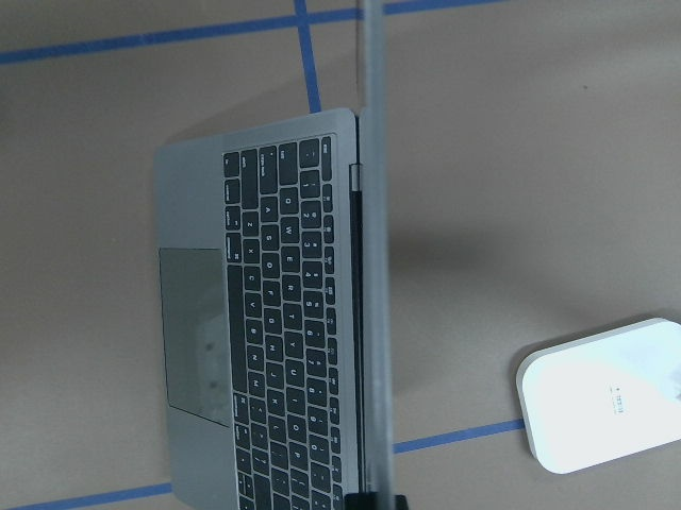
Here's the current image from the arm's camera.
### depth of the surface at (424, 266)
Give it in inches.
About 17.8 inches

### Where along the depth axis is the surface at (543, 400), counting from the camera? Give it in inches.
About 18.3 inches

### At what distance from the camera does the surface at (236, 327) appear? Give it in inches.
About 13.9 inches

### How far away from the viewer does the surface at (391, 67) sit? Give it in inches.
About 17.2 inches

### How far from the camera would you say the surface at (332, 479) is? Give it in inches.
About 11.3 inches

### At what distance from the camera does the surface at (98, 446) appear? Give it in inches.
About 17.7 inches

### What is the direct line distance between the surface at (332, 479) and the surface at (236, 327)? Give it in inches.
About 4.9 inches

